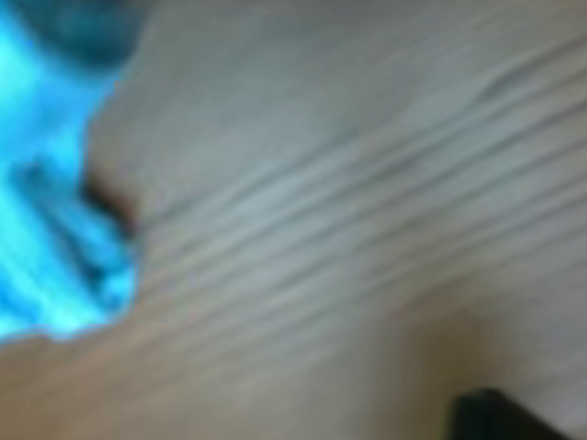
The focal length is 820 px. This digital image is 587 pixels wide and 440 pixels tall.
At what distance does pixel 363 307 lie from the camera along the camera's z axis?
28.7cm

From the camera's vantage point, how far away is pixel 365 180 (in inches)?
10.07

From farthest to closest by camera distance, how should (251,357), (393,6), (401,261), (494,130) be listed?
(251,357)
(401,261)
(494,130)
(393,6)

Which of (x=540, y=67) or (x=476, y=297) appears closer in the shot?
(x=540, y=67)

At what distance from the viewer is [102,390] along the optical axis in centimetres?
30.7

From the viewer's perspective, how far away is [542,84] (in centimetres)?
24.0

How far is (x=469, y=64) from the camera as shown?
234mm

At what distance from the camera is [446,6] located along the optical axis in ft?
0.732

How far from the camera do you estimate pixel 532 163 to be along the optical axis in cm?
25.5

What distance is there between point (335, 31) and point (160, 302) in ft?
0.372

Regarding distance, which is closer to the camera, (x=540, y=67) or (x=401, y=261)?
(x=540, y=67)

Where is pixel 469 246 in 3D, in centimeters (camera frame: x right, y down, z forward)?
(5.5, 0.8, 27.3)

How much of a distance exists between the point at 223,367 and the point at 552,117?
5.55 inches

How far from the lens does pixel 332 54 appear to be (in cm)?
23.0

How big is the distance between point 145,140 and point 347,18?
70mm

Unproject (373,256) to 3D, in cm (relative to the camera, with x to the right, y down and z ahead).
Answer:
(2.5, 1.1, 27.4)

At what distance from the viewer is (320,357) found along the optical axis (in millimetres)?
300

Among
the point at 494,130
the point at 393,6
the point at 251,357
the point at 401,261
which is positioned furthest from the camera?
the point at 251,357

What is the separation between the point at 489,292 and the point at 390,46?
98 millimetres

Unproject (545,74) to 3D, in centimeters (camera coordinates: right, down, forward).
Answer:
(7.0, -4.1, 23.7)

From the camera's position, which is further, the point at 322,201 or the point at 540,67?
the point at 322,201

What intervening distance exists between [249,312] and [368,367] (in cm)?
4.9

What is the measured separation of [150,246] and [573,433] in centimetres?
17.5
